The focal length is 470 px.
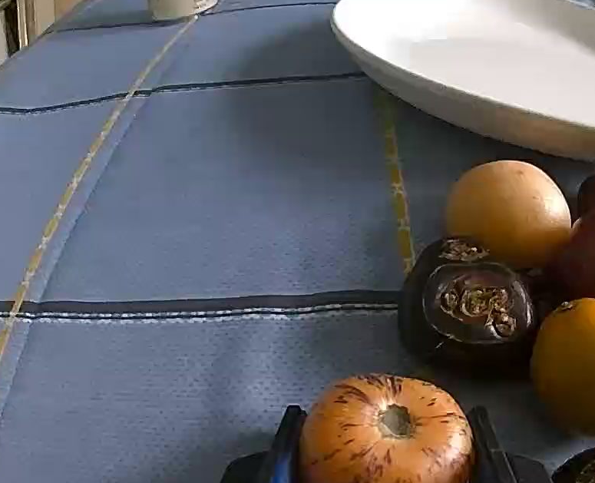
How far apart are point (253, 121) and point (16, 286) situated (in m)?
0.14

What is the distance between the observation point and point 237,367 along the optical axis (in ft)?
0.46

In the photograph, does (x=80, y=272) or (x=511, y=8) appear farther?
(x=511, y=8)

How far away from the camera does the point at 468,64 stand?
0.27 meters

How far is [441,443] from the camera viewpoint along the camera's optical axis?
0.09m

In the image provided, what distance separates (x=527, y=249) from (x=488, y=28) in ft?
0.81

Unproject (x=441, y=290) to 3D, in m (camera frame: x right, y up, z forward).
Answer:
(0.040, -0.014, 0.128)

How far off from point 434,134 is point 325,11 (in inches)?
8.30

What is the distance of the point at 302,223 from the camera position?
7.20 inches

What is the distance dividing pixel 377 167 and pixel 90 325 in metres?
0.13

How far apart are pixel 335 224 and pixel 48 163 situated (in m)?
0.17

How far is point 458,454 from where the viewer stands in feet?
0.29

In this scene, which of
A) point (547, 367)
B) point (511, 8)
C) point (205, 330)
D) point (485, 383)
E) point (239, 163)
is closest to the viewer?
point (547, 367)

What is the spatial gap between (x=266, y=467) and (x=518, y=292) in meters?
0.09

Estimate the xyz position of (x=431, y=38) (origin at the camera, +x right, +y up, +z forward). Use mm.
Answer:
(85, 141, 295)

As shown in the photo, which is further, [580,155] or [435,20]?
[435,20]

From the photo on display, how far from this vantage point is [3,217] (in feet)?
0.68

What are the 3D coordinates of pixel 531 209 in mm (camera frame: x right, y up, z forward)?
(75, 12, 140)

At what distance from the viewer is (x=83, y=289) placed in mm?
171

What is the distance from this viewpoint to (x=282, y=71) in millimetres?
280

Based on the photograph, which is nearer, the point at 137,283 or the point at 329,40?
the point at 137,283

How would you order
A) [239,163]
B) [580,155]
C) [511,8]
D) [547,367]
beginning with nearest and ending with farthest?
[547,367] < [580,155] < [239,163] < [511,8]

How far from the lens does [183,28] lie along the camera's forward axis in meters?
0.36
